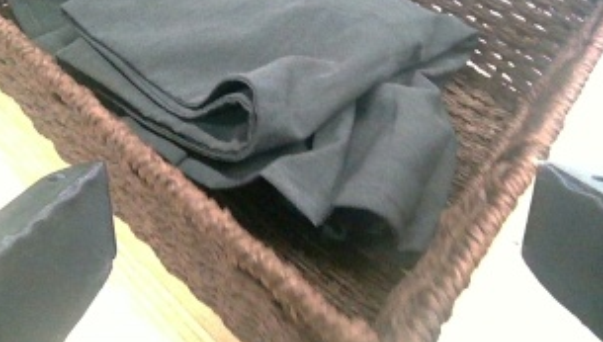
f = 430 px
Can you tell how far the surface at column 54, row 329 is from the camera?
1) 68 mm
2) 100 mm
1
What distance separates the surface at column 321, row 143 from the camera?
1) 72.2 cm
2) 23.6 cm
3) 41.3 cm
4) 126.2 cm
2
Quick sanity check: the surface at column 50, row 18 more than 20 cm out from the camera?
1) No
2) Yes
2
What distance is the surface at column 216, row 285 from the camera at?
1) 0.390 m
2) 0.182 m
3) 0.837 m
2
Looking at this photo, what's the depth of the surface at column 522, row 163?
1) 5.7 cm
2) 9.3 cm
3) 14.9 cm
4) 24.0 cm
3
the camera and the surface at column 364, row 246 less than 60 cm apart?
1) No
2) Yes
2
